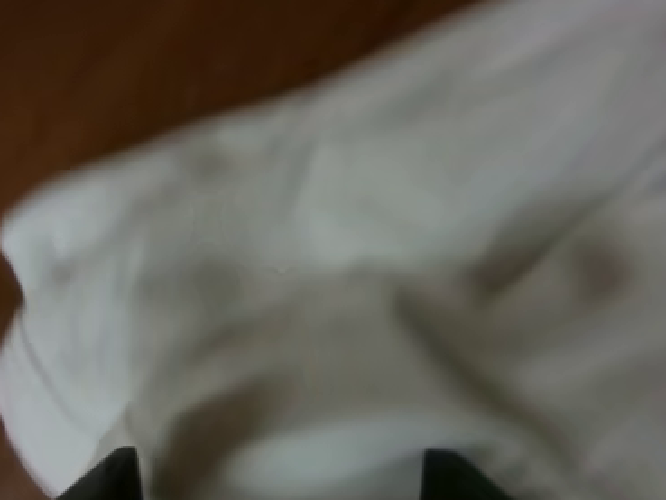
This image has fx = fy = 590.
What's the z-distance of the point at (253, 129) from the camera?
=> Maybe 15.9 centimetres.
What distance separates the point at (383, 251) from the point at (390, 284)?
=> roughly 0.8 centimetres
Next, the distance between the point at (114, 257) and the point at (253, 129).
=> roughly 5.2 centimetres
